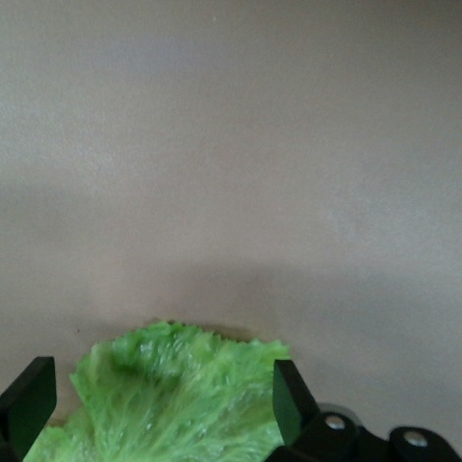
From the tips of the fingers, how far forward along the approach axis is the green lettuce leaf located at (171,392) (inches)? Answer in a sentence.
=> For the fingertips to be even with the green lettuce leaf located at (171,392), the arm must advance 0.5in.
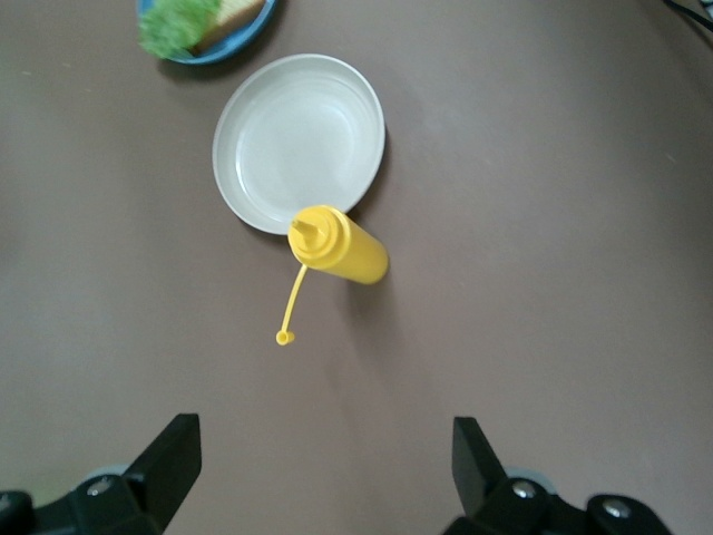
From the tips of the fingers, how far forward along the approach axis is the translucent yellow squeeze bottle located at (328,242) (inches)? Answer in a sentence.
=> For the fingertips to be even with the translucent yellow squeeze bottle located at (328,242), the arm must advance 5.7in.
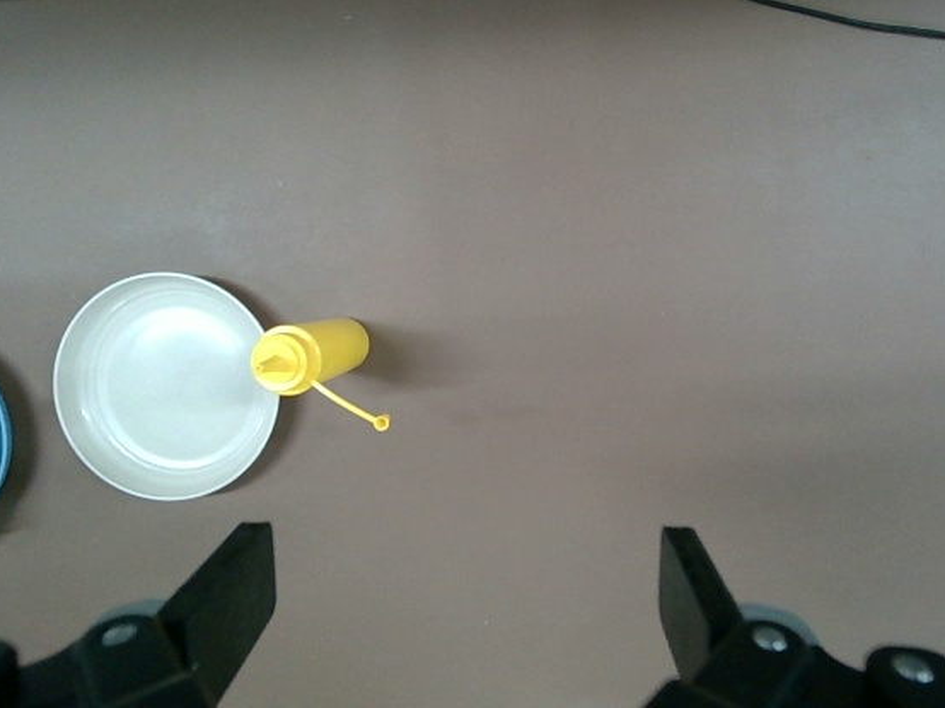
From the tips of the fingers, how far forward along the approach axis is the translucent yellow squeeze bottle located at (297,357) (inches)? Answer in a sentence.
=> For the fingertips to be even with the translucent yellow squeeze bottle located at (297,357), the arm must advance 10.8in.
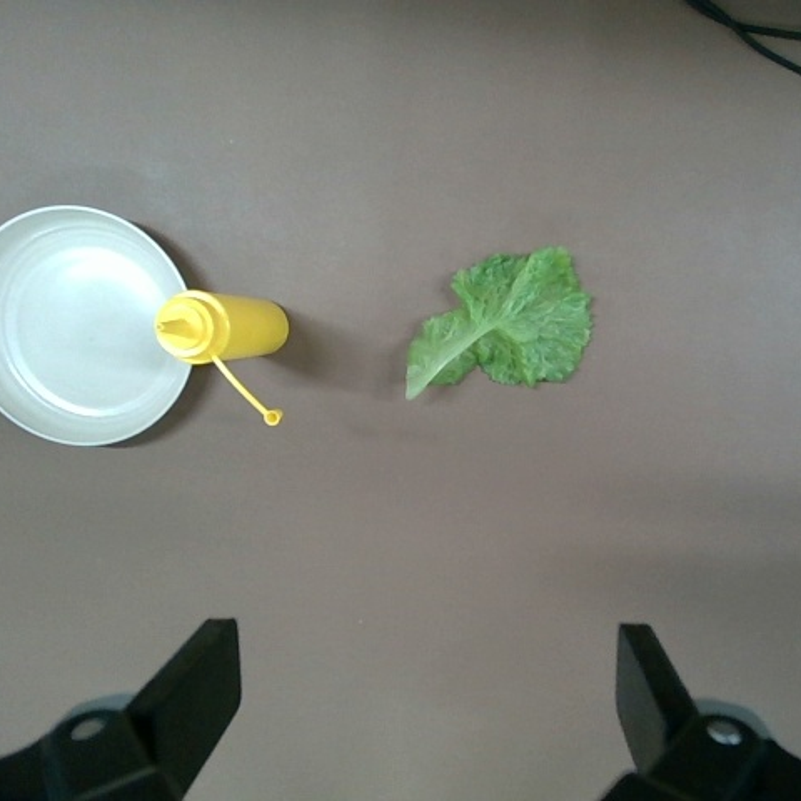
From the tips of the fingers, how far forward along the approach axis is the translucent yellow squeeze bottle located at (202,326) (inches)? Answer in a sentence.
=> For the fingertips to be even with the translucent yellow squeeze bottle located at (202,326), the arm must advance 9.9in.
